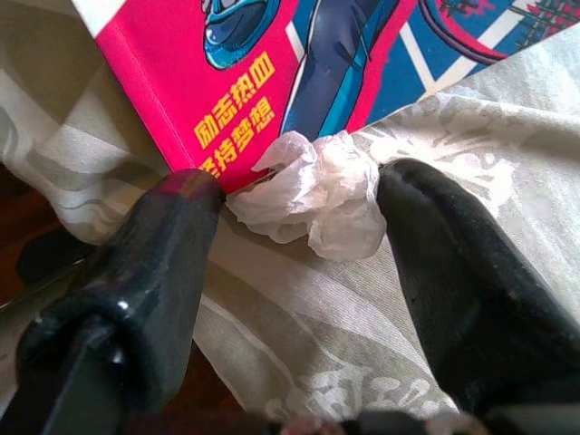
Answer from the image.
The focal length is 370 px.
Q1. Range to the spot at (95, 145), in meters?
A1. 0.097

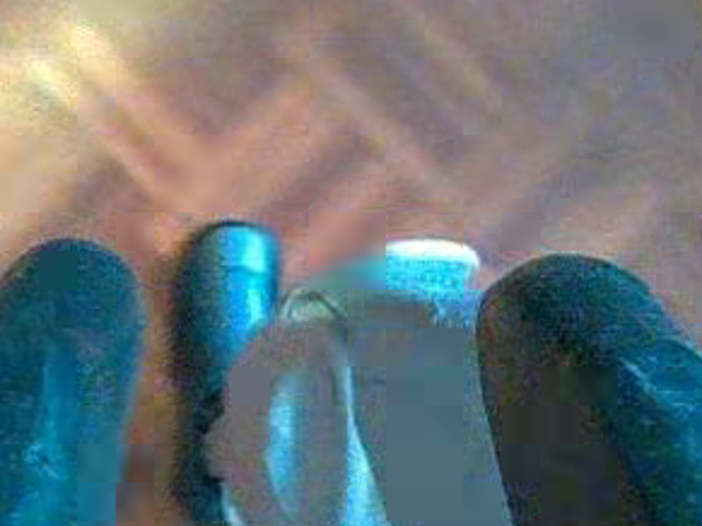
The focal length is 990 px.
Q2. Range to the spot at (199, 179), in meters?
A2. 0.639

